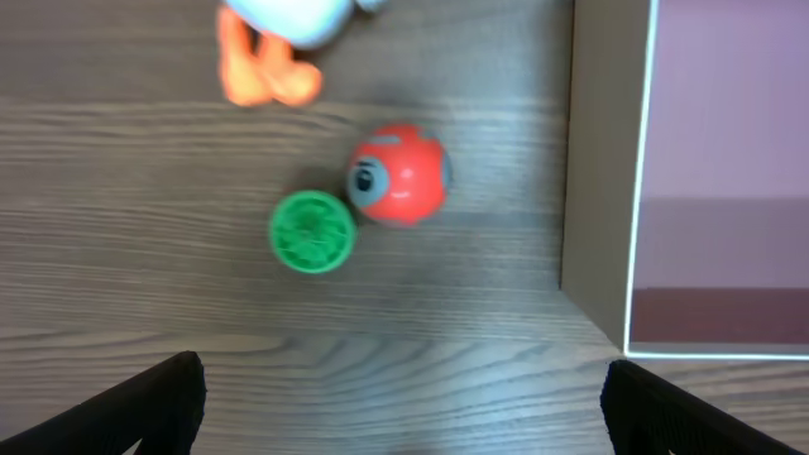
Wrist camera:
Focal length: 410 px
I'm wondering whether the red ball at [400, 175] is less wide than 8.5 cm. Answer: Yep
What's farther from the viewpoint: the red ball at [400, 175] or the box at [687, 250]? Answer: the box
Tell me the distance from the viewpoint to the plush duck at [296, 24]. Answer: Around 21 cm.
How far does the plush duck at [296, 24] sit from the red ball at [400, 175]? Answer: Roughly 9 cm in a straight line.
